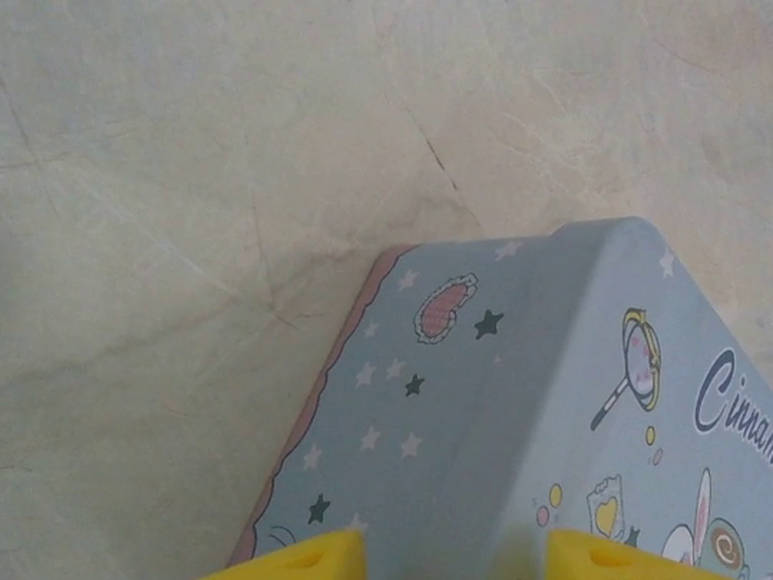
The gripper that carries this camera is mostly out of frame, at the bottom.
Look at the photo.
### What is the lateral distance, with direction, from the gripper tips to the pastel-blue cartoon box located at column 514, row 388?
1.0 centimetres right

### If you want to line up with the cartoon rabbit, is it a left or a right move?
right

### Quick check: fingertips to the pastel-blue cartoon box, along the approach axis, how far?
about 1.7 centimetres

### Looking at this wrist-camera photo, should the end effector go up or down to be pointed right at the pastel-blue cartoon box?
up

### By how much should the gripper move forward to bring its tips level with the cartoon rabbit?
about 3.5 centimetres

